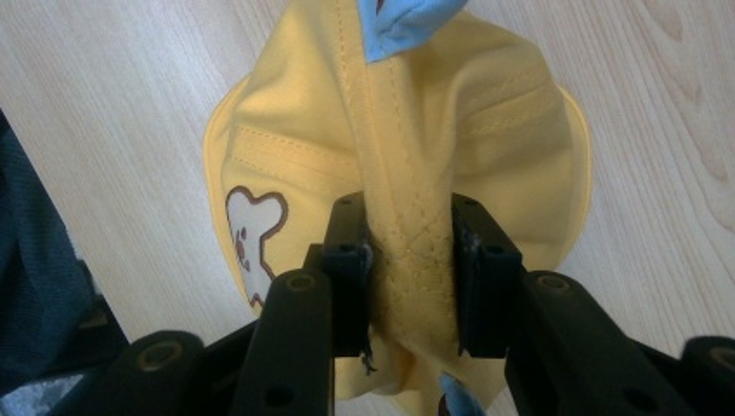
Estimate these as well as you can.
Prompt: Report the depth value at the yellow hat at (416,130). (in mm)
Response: 84 mm

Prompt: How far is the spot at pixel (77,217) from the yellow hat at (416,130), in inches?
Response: 8.5 in

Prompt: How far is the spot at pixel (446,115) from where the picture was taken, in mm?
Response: 92 mm

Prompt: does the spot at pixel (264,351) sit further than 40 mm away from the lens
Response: Yes

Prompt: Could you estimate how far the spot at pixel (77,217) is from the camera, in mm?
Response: 210 mm

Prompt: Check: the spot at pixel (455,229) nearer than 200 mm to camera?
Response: Yes

